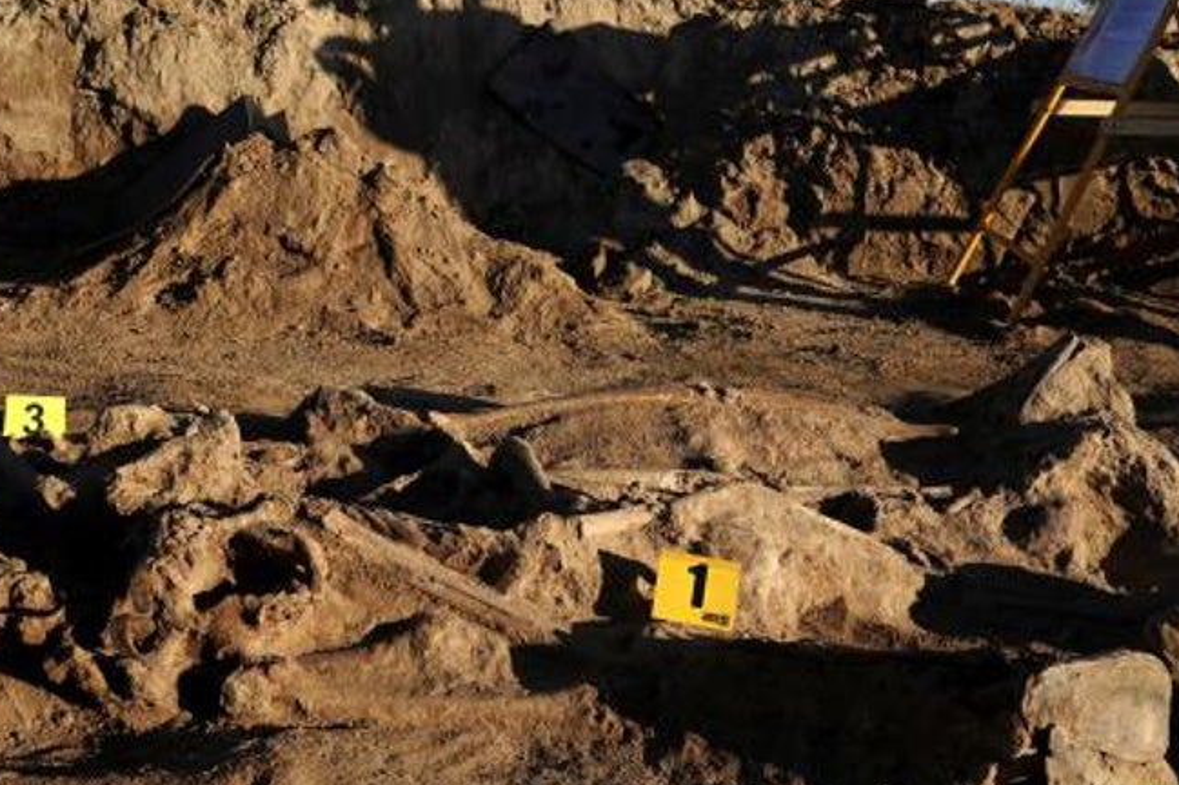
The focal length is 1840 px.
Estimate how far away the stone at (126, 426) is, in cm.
484.4
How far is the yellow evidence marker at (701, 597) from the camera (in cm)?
399.0
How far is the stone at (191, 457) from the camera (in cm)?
429.3
